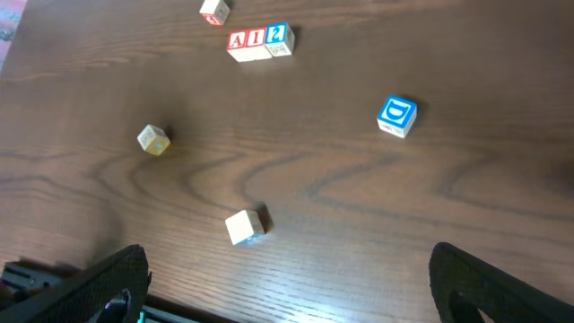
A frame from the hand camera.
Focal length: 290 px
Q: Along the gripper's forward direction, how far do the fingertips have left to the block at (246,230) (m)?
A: 0.190 meters
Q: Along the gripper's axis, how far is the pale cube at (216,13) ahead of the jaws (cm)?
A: 42.7 centimeters
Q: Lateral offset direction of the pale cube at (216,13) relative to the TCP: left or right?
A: left
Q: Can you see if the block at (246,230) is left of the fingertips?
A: yes
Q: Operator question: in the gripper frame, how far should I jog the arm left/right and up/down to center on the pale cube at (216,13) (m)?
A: left: 0.108 meters / up: 0.091 meters
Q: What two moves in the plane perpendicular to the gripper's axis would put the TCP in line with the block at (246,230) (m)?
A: left: 0.044 meters / down: 0.134 meters
